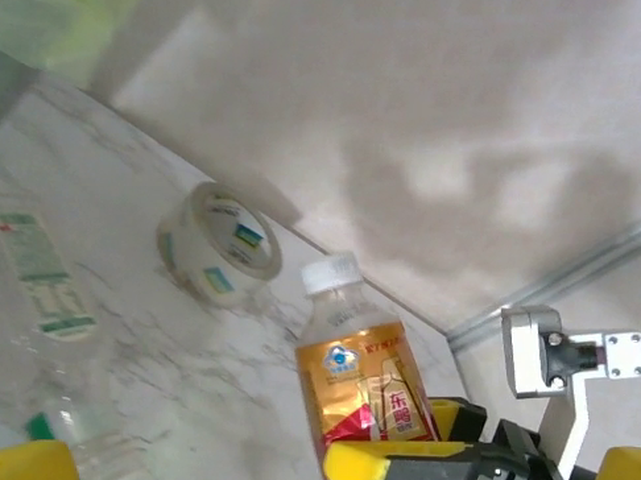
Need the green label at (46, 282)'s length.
Roughly 2.9 inches
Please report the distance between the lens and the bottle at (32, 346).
Roughly 9.4 inches
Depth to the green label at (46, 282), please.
Roughly 10.0 inches
